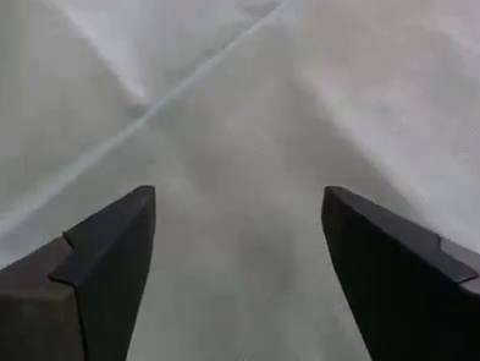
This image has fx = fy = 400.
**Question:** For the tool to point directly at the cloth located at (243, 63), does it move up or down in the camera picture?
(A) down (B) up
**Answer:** (B)

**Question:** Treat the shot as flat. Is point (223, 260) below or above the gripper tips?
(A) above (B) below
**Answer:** (B)

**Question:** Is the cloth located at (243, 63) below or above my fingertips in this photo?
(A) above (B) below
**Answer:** (A)

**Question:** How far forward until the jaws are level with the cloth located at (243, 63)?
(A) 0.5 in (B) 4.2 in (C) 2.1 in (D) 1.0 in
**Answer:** (C)

